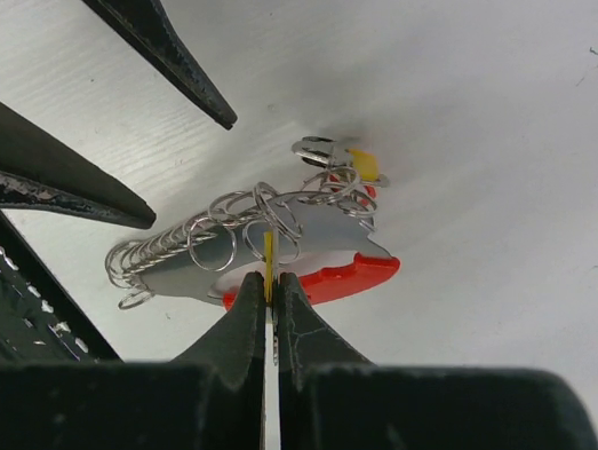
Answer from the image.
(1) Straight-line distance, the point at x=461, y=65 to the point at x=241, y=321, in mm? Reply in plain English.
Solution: About 177 millimeters, straight-line.
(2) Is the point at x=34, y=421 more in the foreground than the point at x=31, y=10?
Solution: Yes
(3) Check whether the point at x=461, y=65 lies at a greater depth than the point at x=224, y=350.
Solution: Yes
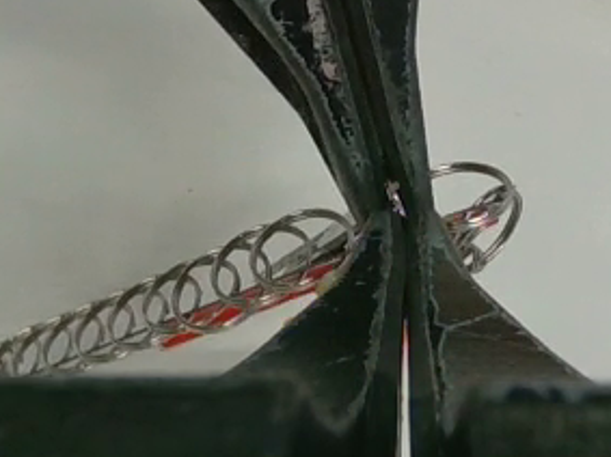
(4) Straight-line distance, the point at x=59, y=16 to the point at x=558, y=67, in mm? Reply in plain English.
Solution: About 258 millimeters, straight-line.
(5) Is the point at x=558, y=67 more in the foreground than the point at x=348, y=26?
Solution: No
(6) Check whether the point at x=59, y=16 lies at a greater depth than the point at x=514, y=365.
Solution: Yes
